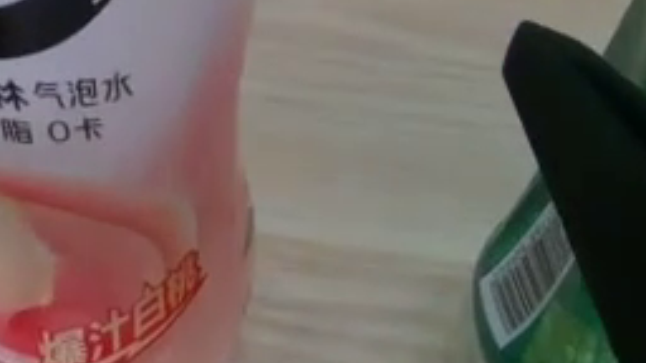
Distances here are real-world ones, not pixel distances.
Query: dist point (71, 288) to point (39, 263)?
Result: 0.008 m.
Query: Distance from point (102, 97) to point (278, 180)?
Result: 0.144 m.
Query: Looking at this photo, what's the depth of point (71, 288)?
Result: 0.128 m.
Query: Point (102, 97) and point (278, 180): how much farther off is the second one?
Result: 0.143 m.
